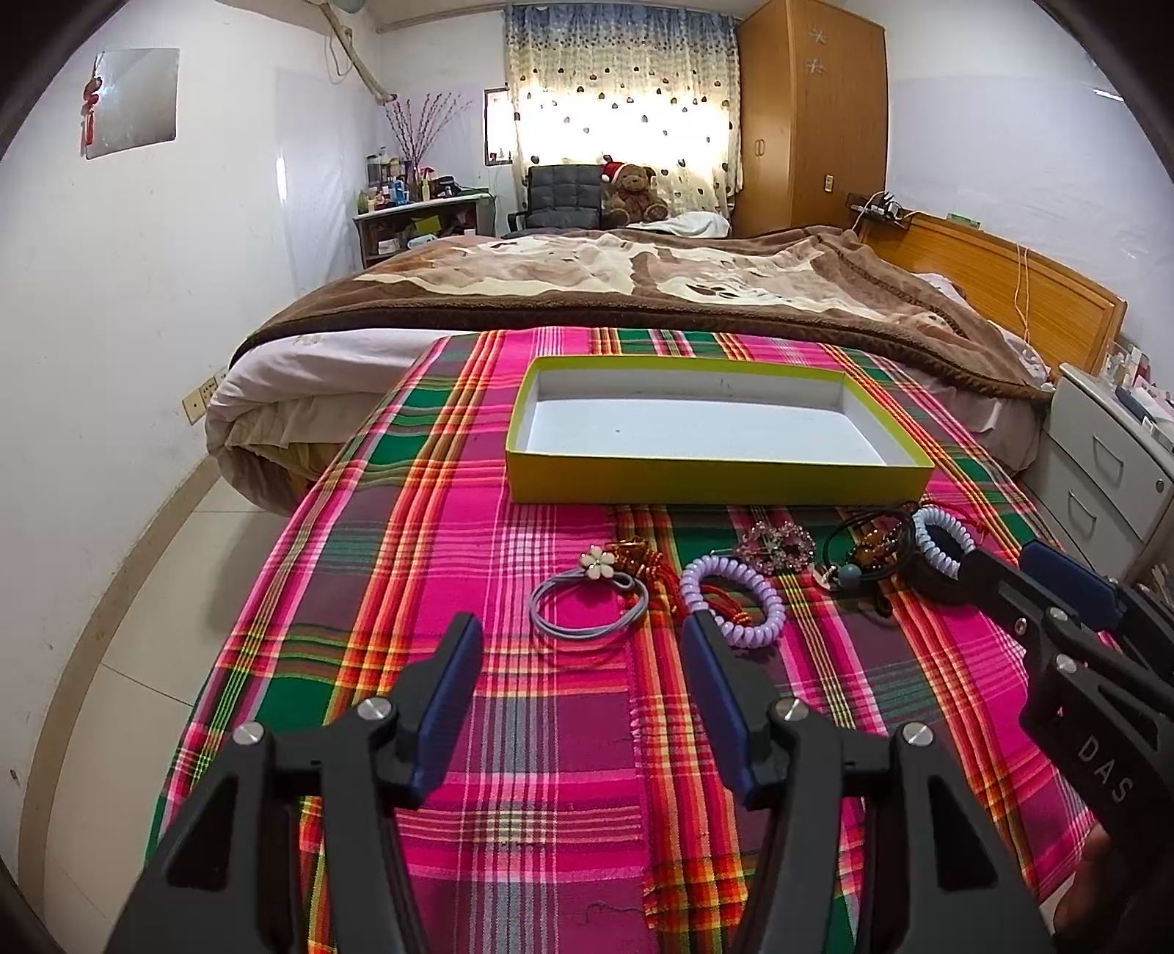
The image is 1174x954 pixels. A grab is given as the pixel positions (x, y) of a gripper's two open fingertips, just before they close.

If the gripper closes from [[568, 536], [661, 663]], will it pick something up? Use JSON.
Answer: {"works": true}

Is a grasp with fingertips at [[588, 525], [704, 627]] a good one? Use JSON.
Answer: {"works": false, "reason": "blocked"}

